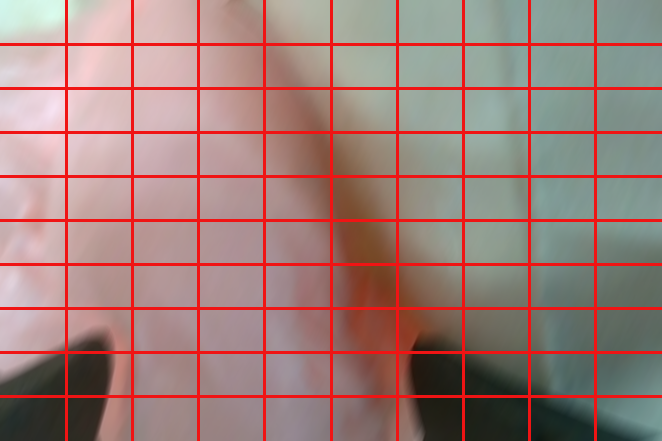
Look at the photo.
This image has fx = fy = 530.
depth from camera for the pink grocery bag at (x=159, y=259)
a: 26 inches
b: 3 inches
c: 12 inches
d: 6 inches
d
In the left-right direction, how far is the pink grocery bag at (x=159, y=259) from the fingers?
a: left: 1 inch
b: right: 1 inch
a
